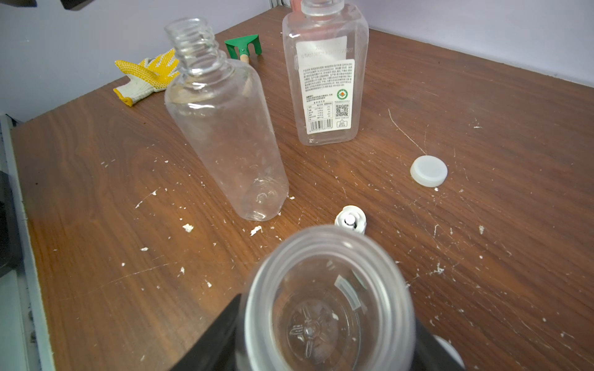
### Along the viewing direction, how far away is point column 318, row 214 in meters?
0.251 metres or so.

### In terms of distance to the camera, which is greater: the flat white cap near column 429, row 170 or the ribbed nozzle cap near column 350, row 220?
The flat white cap is farther.

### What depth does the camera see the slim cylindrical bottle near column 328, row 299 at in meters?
About 0.079 metres.

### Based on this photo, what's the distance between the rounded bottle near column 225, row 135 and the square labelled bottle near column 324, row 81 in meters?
It's about 0.137 metres.

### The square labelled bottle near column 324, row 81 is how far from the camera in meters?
About 0.238 metres from the camera.

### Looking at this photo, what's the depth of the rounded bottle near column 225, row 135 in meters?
0.160 metres, roughly.

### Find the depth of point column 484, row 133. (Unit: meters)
About 0.308 metres from the camera.

